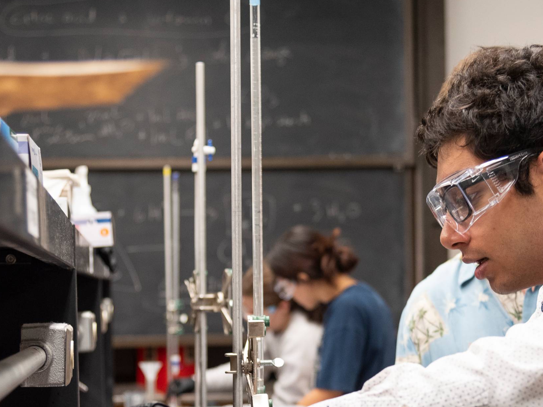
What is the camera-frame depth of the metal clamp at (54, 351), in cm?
122.1
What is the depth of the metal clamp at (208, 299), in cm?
197.4
